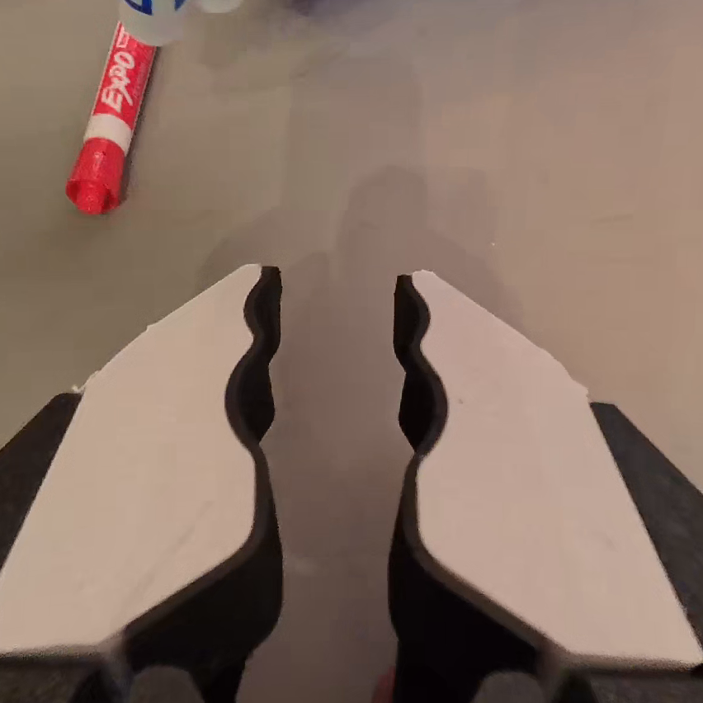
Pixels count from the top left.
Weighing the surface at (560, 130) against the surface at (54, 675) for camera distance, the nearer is the surface at (54, 675).
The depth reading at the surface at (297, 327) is 205 millimeters.
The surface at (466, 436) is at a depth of 88 millimeters.
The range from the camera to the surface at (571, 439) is 88 millimeters.
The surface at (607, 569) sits 72 millimeters from the camera.
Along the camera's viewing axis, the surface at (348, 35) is 268 millimeters out.
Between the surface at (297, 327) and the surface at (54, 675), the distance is 150 millimeters.
